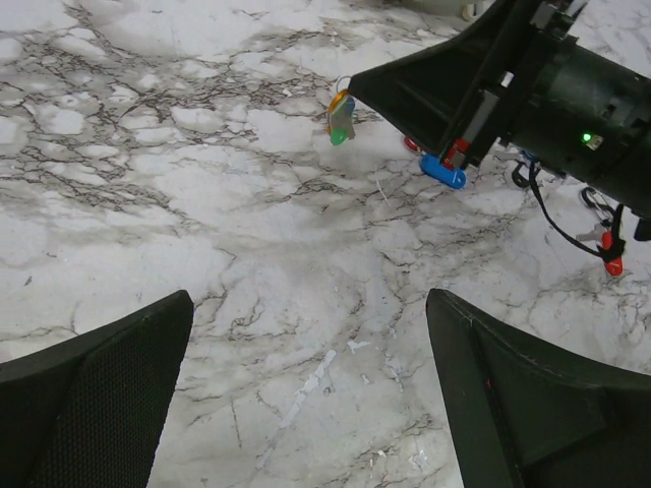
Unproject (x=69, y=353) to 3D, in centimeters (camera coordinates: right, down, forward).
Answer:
(-5.6, 2.3, 8.6)

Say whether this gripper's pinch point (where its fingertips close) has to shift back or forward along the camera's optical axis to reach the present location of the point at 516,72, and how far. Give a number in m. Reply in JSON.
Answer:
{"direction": "forward", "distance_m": 0.042}

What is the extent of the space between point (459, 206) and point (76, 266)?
31.0 cm

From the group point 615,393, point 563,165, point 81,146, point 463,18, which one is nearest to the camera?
point 615,393

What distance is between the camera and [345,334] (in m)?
0.298

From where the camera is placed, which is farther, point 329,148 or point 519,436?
point 329,148

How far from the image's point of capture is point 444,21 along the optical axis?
0.449 meters

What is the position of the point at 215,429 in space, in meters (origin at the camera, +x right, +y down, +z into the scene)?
(-0.073, 0.114, 0.252)

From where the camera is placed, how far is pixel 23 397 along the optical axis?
0.065m

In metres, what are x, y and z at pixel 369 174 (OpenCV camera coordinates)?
(0.036, -0.066, 0.350)

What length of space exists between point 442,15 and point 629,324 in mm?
385

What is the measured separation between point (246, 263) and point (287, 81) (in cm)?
17.3

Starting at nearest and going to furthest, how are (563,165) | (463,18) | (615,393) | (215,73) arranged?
(615,393) < (563,165) < (215,73) < (463,18)

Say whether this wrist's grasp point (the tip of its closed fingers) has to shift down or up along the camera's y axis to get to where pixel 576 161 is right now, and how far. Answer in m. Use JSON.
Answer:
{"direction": "up", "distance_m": 0.065}

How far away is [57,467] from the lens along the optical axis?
0.074 m

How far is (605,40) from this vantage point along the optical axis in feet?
1.789

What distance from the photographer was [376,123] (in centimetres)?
37.1

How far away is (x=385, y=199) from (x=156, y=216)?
0.603ft

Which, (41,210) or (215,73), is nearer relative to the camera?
(41,210)

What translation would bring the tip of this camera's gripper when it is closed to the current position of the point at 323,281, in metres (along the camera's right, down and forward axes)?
(0.003, 0.006, 0.157)

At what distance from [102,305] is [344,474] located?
0.194 m

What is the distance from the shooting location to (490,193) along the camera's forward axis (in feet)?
1.271

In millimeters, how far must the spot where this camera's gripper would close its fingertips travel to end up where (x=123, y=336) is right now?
68

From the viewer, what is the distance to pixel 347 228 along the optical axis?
1.071ft

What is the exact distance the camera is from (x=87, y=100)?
0.962 feet
